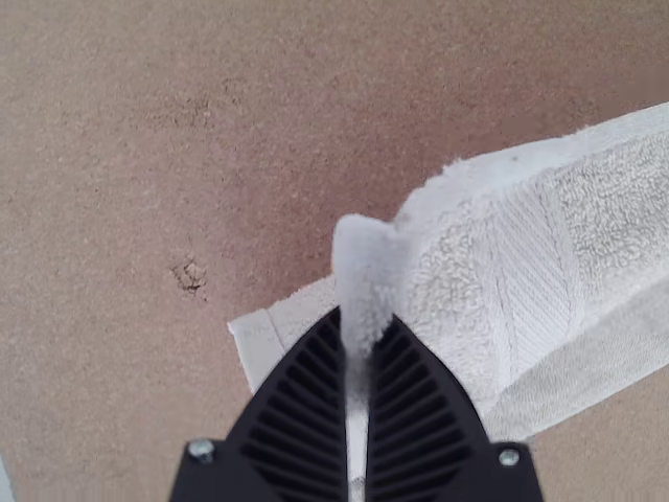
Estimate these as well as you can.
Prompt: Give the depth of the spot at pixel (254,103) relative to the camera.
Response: 232 mm

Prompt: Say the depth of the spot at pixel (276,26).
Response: 232 mm

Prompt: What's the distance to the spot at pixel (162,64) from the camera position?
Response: 224 mm

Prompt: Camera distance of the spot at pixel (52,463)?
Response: 218 mm

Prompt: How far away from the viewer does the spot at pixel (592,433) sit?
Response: 268 mm

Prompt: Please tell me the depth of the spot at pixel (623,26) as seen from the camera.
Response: 264 mm

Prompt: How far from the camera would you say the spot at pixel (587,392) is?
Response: 242 mm

